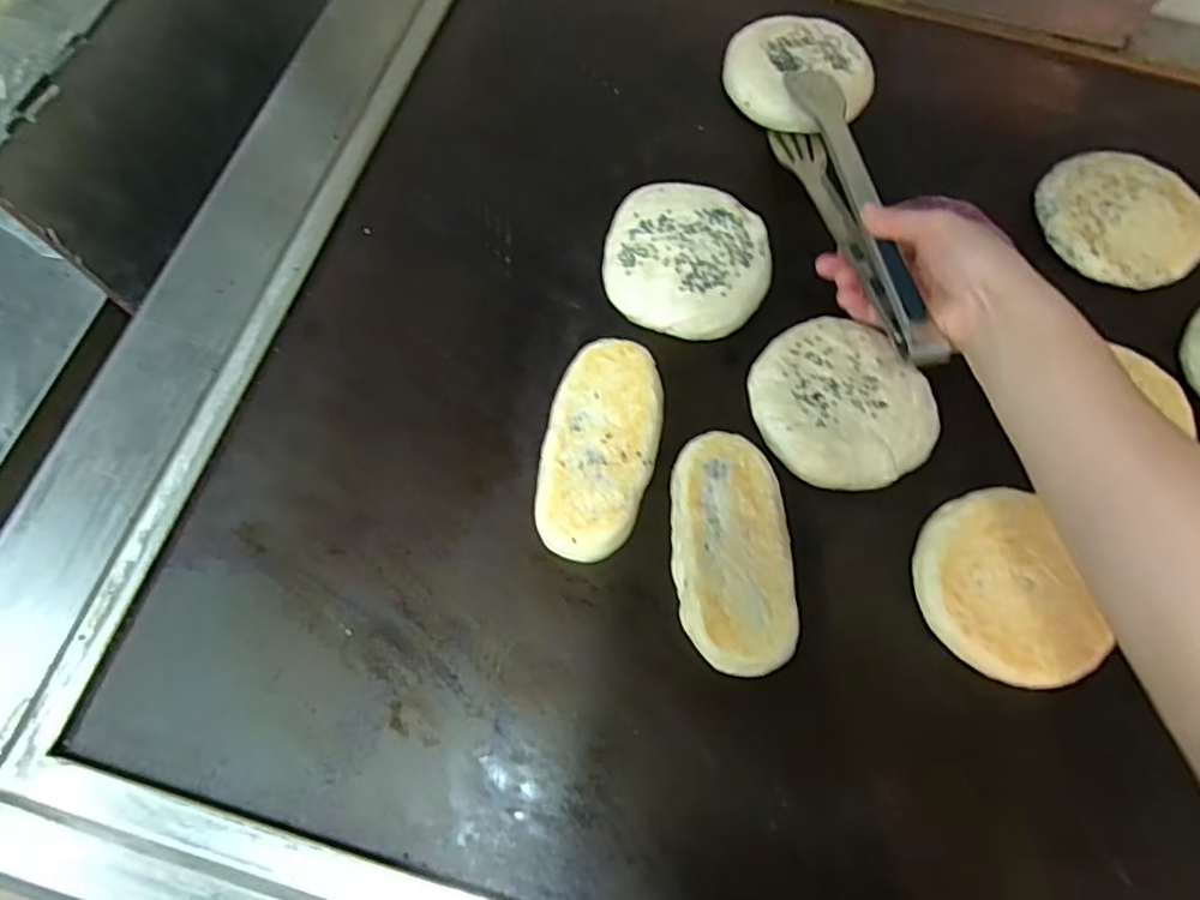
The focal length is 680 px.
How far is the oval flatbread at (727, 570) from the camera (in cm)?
42.0
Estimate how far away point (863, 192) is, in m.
0.460
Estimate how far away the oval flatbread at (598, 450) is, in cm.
44.5
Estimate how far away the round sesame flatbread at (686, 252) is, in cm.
49.6
